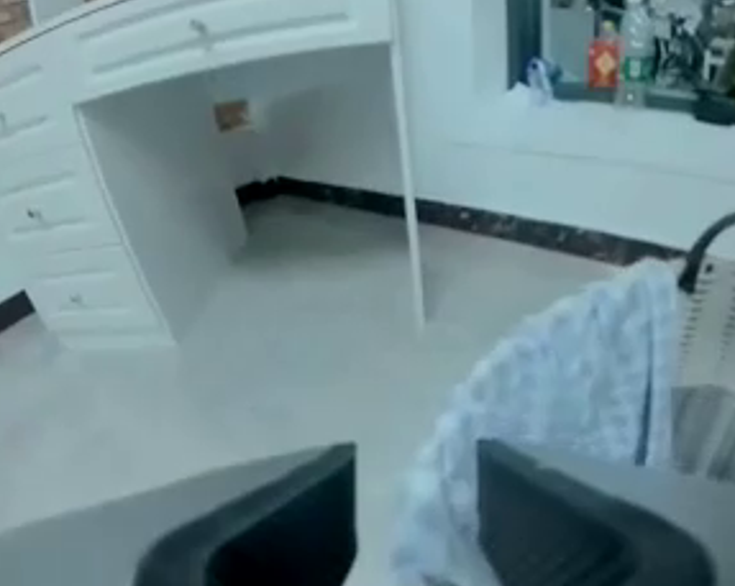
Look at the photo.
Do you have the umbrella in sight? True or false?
false

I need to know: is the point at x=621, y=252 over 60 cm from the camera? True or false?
true

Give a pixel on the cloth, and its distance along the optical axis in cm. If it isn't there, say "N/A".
x=559, y=374, 23.0 cm

